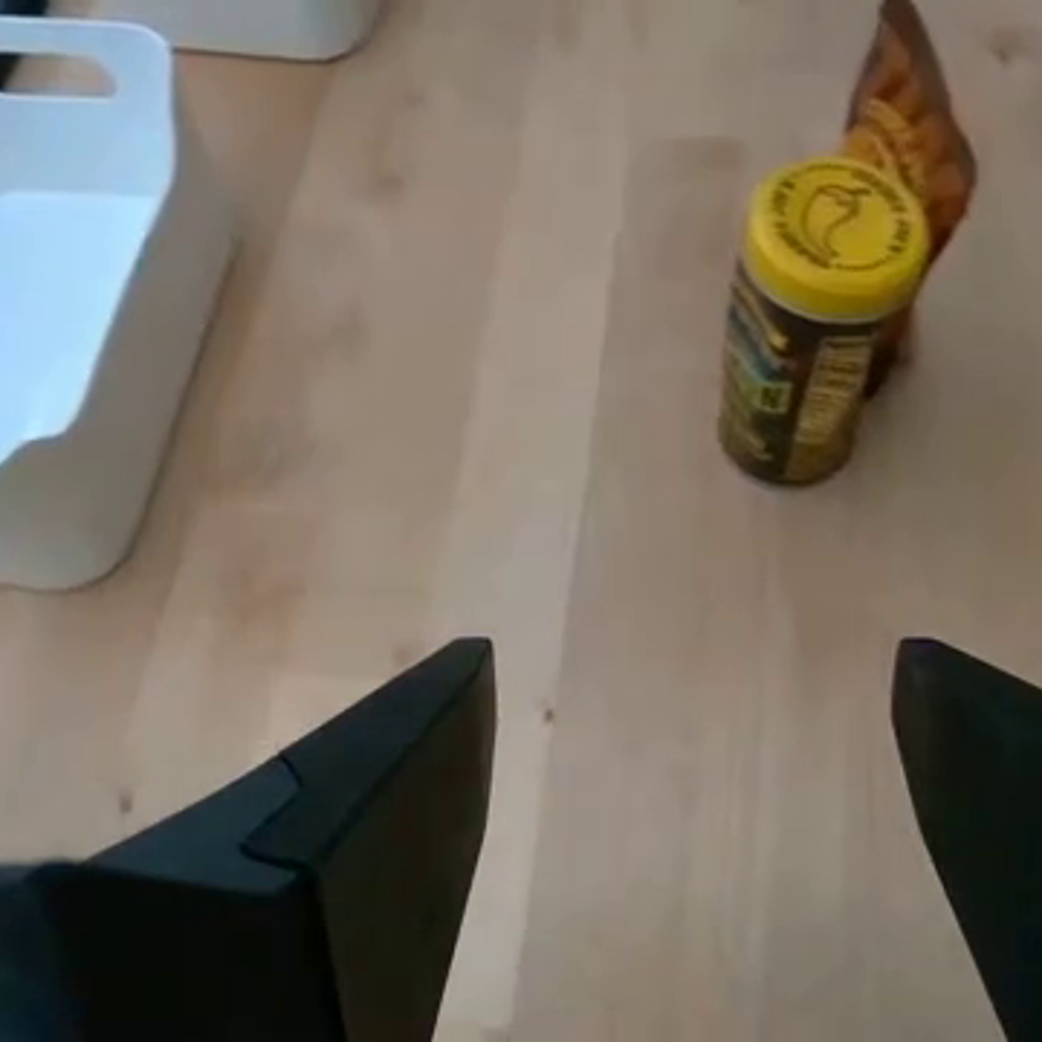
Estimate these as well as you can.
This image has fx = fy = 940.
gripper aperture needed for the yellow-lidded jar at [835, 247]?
approximately 4.3 cm
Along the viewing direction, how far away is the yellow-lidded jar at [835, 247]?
approximately 24.2 cm
